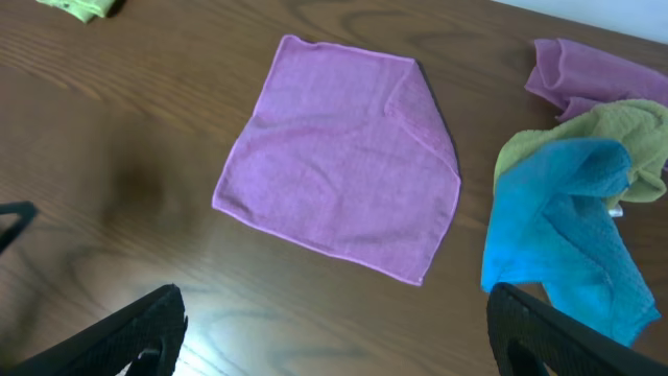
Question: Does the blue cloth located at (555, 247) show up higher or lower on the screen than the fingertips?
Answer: The blue cloth located at (555, 247) is higher in the photo.

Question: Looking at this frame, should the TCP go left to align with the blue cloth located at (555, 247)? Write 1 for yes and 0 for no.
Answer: 0

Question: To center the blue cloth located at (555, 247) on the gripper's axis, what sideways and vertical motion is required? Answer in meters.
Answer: It's 0.248 metres to the right and 0.145 metres down in the gripper's frame.

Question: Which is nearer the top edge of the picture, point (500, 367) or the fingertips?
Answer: The fingertips are nearer the top of the picture than point (500, 367).

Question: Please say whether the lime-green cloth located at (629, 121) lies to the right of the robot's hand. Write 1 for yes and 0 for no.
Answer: 1

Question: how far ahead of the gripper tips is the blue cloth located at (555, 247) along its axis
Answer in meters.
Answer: Close to 0.242 metres.

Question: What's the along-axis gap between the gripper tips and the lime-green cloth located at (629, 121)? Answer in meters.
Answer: Something like 0.302 metres.

